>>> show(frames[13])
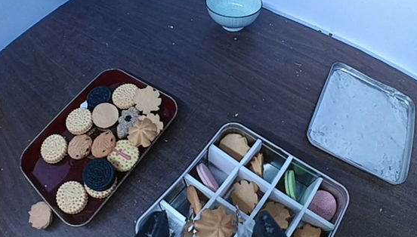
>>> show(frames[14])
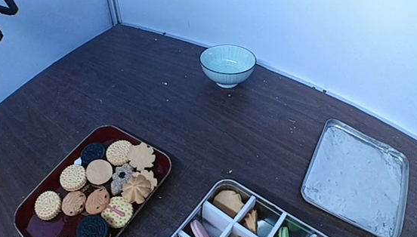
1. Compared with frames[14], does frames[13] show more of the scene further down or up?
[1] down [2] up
[1]
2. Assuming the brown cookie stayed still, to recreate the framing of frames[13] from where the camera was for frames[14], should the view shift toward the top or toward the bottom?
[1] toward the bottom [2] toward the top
[1]
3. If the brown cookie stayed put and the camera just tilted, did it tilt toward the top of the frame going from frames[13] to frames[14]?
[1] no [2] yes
[2]
